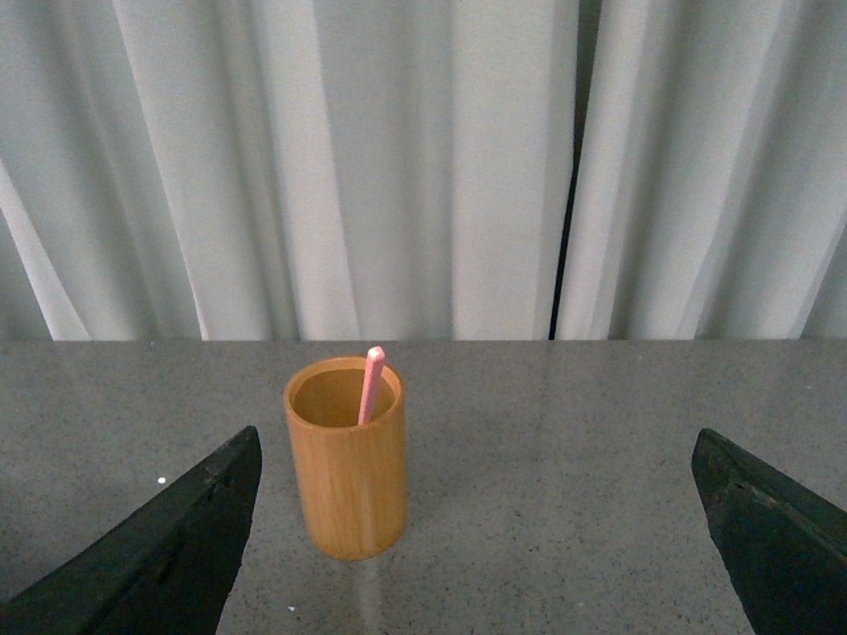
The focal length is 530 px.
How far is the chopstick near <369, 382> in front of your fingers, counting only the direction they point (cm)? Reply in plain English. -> About 15.8 centimetres along the axis.
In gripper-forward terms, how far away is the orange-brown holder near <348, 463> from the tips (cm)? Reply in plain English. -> 17.4 centimetres ahead.
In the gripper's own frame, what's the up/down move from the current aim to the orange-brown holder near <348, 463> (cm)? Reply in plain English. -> Offset is 18.0 centimetres down.
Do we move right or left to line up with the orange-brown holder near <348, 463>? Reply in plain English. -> Confirmed: left.
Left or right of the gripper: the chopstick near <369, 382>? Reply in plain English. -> Left, judging by the image.
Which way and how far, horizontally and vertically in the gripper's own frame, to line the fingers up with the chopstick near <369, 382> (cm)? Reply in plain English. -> You'd move 3.8 centimetres left and 10.2 centimetres down.
